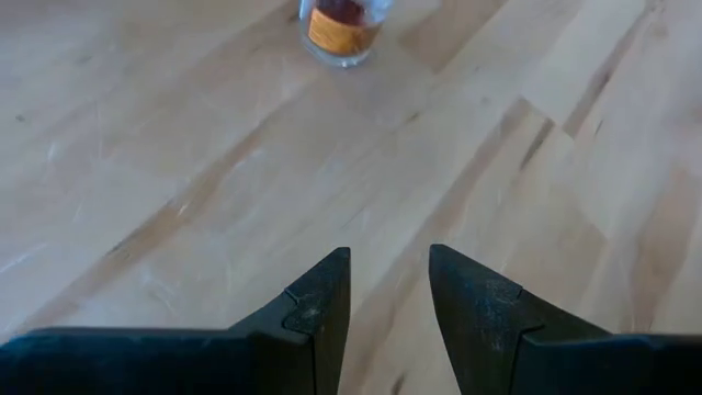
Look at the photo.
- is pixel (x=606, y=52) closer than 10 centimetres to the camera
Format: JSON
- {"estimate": false}
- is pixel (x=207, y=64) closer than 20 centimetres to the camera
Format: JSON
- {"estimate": true}
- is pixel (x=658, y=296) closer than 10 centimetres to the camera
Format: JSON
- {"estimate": false}
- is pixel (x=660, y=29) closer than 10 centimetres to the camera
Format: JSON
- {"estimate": false}
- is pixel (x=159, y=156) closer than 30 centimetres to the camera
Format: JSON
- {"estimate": true}
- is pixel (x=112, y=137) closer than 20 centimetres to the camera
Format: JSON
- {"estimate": true}
